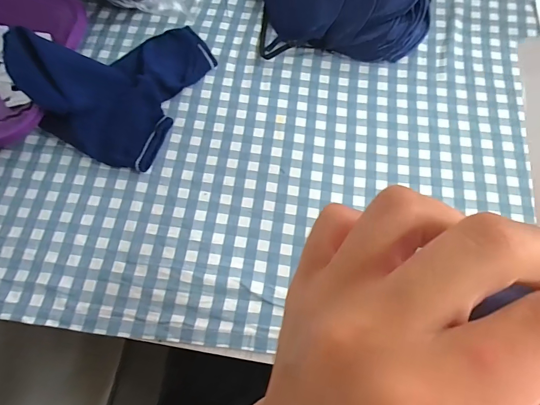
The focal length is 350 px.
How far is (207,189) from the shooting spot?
0.332 metres

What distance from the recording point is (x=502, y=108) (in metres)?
0.349

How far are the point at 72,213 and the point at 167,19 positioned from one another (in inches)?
9.51

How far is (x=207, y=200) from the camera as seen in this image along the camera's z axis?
1.073 feet

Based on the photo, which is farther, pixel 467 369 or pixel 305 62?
pixel 305 62

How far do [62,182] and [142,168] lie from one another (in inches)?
3.10

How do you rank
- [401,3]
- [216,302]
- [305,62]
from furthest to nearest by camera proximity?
1. [305,62]
2. [401,3]
3. [216,302]

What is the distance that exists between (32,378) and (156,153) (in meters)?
0.523

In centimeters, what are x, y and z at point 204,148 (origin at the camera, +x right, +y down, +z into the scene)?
(-6.5, -5.4, 34.5)

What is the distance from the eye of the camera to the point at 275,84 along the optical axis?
1.199ft

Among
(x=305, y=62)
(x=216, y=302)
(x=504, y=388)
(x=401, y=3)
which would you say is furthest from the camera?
(x=305, y=62)

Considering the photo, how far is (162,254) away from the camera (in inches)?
12.31

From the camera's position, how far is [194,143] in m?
0.347

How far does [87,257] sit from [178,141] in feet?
0.440

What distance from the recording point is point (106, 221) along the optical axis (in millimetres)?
324

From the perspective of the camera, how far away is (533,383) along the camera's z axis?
8.0 centimetres

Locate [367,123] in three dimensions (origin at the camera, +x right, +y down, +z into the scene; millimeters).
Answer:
(98, -80, 347)

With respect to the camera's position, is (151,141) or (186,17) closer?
(151,141)

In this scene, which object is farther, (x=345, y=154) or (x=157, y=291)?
(x=345, y=154)

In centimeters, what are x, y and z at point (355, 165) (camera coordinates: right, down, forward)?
(8.2, -3.6, 33.3)

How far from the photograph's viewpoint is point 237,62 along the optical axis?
0.377 meters

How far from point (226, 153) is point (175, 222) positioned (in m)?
0.081

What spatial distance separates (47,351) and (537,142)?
0.743 metres
